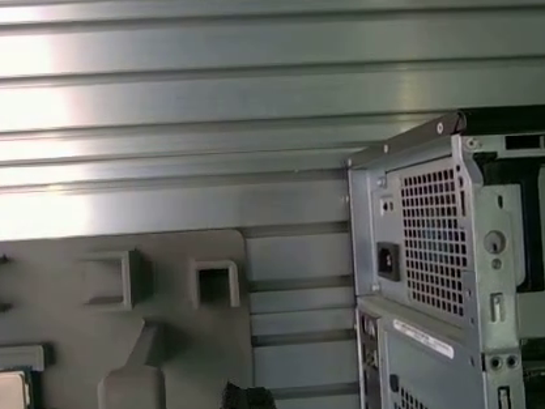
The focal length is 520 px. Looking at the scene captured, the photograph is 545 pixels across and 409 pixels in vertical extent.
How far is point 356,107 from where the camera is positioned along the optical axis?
0.398 meters

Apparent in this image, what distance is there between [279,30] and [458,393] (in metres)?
0.275

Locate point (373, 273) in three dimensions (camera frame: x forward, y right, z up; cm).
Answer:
(37.9, 7.1, -5.0)

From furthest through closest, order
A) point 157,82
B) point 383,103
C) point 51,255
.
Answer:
1. point 383,103
2. point 157,82
3. point 51,255

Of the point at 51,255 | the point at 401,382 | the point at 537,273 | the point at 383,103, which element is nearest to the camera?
the point at 537,273

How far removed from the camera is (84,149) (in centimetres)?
36.7

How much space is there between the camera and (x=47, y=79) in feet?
1.196

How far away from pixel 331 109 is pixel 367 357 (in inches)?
7.12

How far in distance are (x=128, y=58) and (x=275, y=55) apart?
10.9 cm

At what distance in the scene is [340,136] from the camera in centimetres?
39.5

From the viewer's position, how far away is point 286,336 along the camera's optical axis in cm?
38.5

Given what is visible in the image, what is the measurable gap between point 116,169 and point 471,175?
0.245 m

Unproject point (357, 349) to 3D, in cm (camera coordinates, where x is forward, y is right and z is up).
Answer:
(38.9, 6.2, -10.7)

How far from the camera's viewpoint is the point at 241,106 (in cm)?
38.5

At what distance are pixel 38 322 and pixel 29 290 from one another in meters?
0.023

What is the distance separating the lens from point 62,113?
365 millimetres

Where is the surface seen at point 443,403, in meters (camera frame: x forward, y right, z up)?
(0.254, 0.081, -0.095)

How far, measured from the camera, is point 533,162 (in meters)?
0.230

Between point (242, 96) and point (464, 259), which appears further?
point (242, 96)

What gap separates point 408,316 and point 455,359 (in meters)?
0.061

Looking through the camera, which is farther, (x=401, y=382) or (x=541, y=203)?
(x=401, y=382)

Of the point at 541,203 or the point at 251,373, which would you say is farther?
the point at 251,373

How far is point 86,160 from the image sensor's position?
367mm
